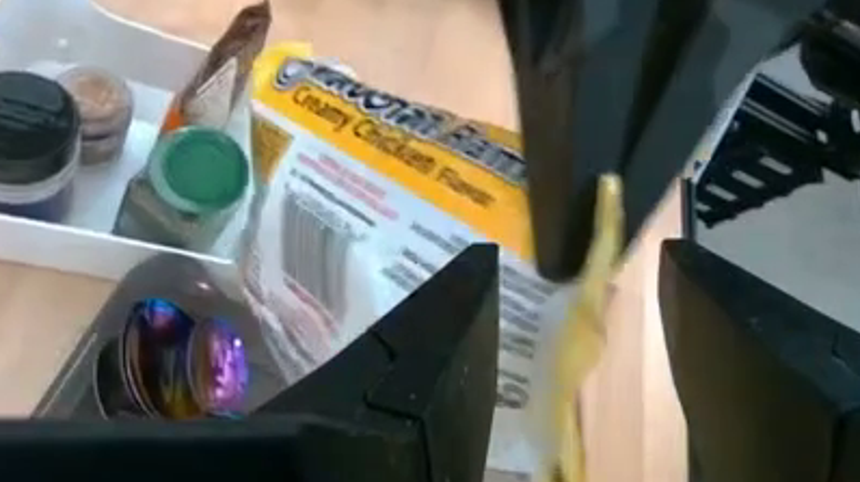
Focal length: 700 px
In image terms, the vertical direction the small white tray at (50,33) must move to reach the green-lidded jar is down.
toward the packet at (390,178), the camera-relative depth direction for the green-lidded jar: closer
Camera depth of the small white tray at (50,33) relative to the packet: farther.
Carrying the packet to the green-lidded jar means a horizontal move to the left in the frame.
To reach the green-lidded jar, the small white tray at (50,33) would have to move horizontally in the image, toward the right.
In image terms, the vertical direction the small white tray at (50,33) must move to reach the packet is down.
